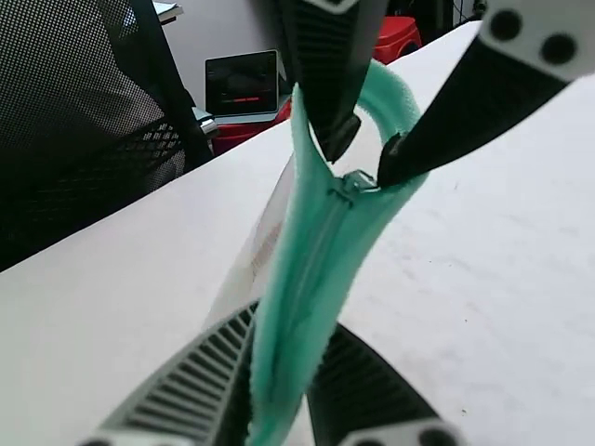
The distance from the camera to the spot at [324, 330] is 107 mm.
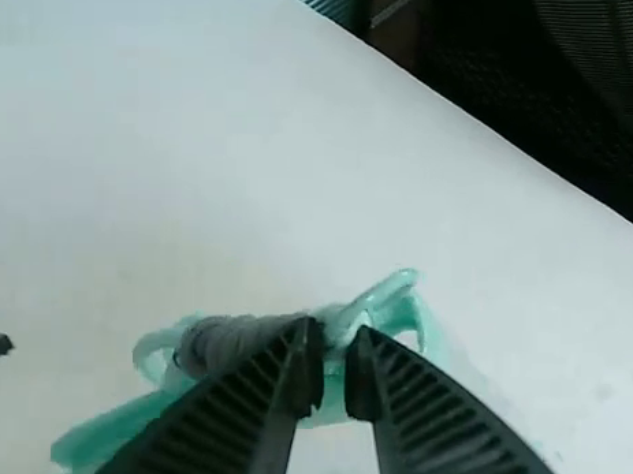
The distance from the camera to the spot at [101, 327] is 404 mm.
